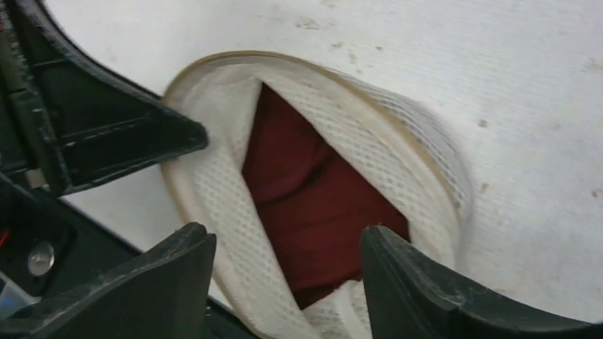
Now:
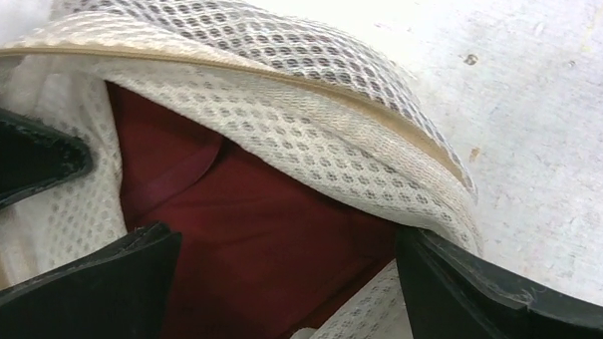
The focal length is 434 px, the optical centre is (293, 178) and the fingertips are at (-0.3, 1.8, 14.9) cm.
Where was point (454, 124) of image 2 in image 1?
[472, 165]
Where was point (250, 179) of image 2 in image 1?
[335, 185]
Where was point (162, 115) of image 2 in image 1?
[286, 132]
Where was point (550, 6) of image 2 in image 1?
[541, 89]
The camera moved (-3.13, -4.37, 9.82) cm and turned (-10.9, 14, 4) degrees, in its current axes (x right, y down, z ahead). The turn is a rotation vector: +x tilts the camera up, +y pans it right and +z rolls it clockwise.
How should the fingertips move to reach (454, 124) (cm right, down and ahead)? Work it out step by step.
Match in image 1: (472, 165)
Lens distortion: small
Corrected for the turn = (472, 165) rotated by (10.9, -14, -4) degrees = (356, 76)
Disparity in x = 356 - 454 = -98 px
Pixels from centre = 356 - 293 = 63 px
Depth = (focal length * move right - pixels from centre * move ahead) / disparity = (434 * (-3.13) - 63 * 9.82) / (-98) = (-1358.42 - 618.66) / (-98) = -1977.08 / (-98) = 20.2 cm
Right of the camera = (x - centre x) * depth / focal length = (454 - 293) * 20.2 / 434 = 7.5 cm
Down from the camera = (y - centre y) * depth / focal length = (124 - 178) * 20.2 / 434 = -2.5 cm
Offset = (right, down, depth) - fingertips = (7.5, -2.5, 20.2) - (-0.3, 1.8, 14.9) = (7.8, -4.3, 5.3) cm
Between the fingers? no
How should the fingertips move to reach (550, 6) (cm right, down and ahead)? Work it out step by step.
Match in image 1: (541, 89)
Lens distortion: small
Corrected for the turn = (541, 89) rotated by (10.9, -14, -4) degrees = (416, -1)
Disparity in x = 416 - 550 = -134 px
Pixels from centre = 416 - 293 = 123 px
Depth = (focal length * move right - pixels from centre * move ahead) / disparity = (434 * (-3.13) - 123 * 9.82) / (-134) = (-1358.42 - 1207.86) / (-134) = -2566.28 / (-134) = 19.2 cm
Right of the camera ≈ 11.5 cm
Down from the camera ≈ -7.7 cm
Offset = (right, down, depth) - fingertips = (11.5, -7.7, 19.2) - (-0.3, 1.8, 14.9) = (11.8, -9.5, 4.3) cm
Between the fingers? no
